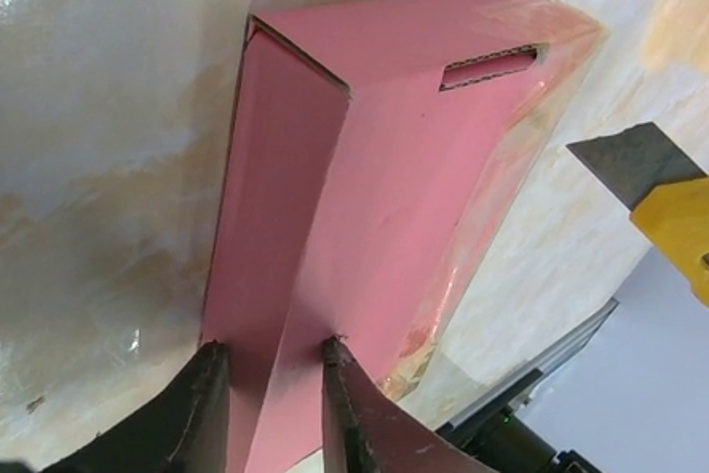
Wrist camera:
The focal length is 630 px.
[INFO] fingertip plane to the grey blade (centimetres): 3.4
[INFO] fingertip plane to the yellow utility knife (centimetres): 1.8
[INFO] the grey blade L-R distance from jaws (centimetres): 8.4 to the right
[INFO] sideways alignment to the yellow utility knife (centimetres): 9.6 to the right
